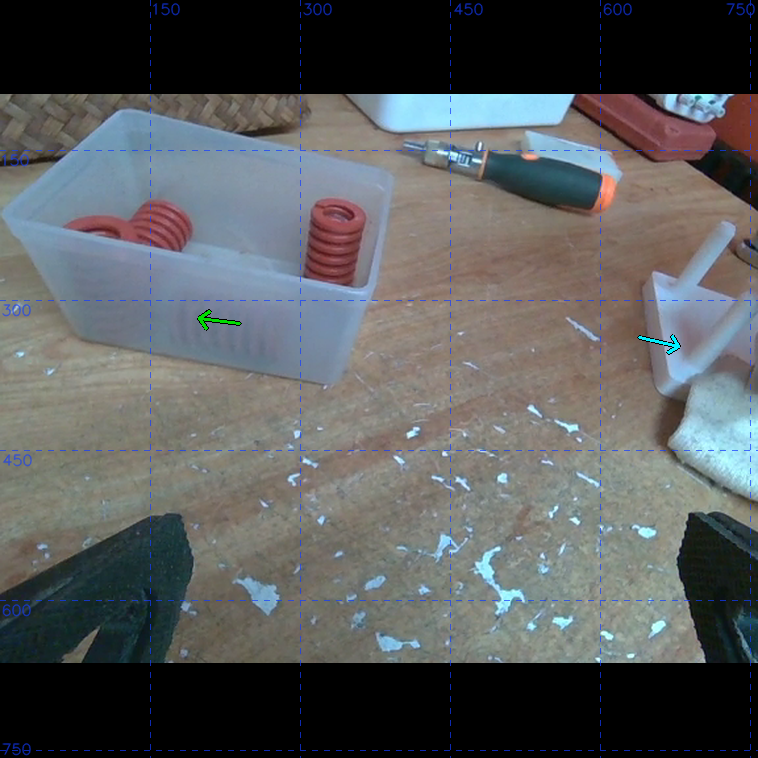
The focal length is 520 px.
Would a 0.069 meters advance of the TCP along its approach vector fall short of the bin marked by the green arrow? Yes.
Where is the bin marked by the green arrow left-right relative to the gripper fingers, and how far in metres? Roughly 0.105 meters left for the bin marked by the green arrow.
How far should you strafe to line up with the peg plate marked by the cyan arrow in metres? 0.160 meters right, more or less.
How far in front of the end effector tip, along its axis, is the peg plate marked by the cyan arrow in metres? Something like 0.237 meters.
